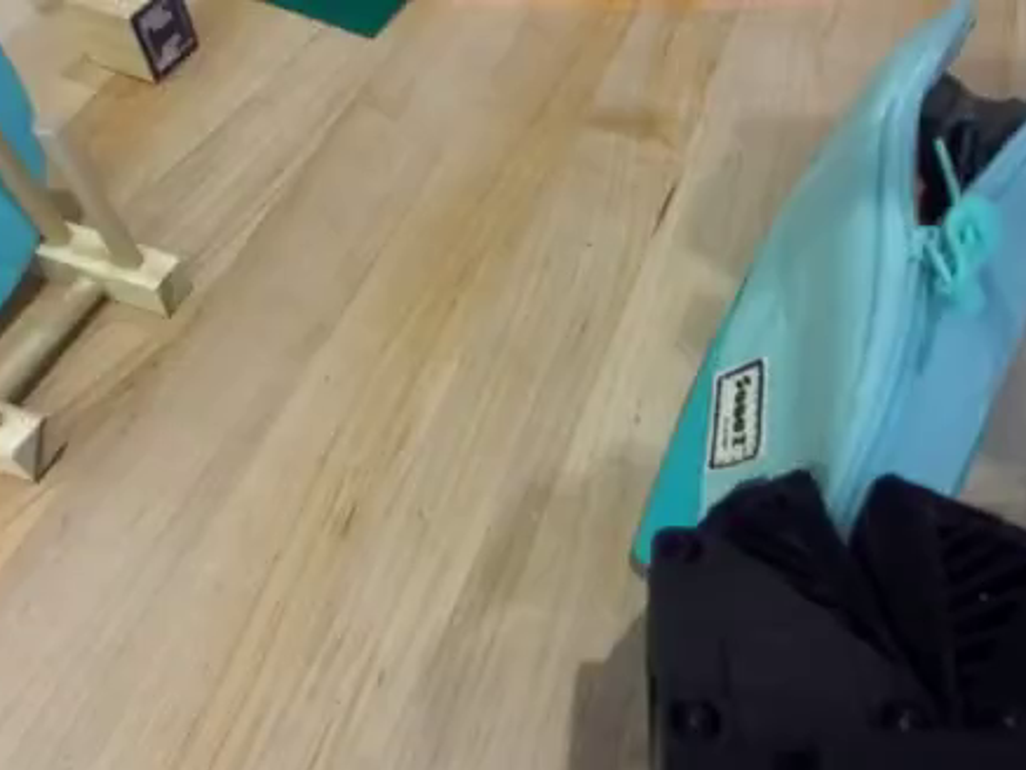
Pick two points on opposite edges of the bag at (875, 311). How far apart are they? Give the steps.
Physical size ~ 8.5 cm
Edge pixels: (751, 258), (1006, 367)
Size in the image = sqrt((1006 - 751)**2 + (367 - 258)**2) = 277 px
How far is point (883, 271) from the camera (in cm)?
21.7
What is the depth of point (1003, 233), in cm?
23.1
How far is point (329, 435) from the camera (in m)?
0.27
